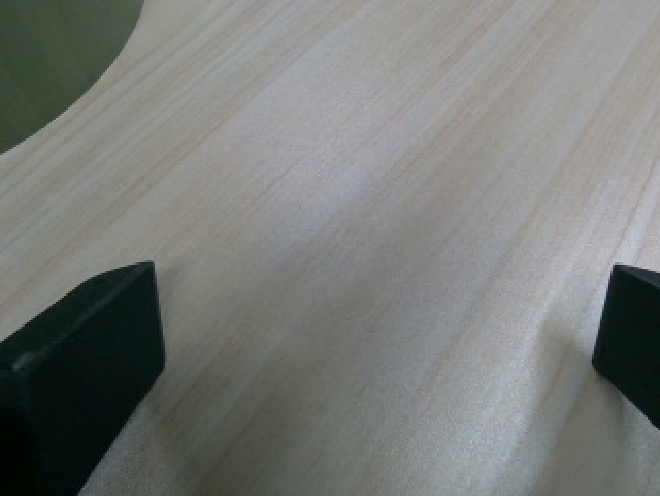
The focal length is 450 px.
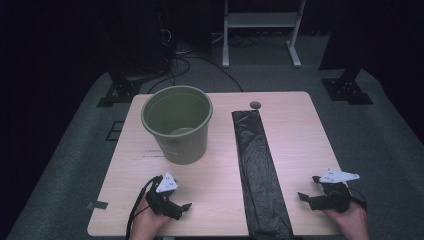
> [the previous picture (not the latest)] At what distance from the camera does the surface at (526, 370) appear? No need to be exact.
0.10 meters
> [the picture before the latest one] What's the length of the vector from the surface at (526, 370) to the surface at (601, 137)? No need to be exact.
0.07 meters
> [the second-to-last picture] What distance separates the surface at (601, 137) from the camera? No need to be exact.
0.13 meters
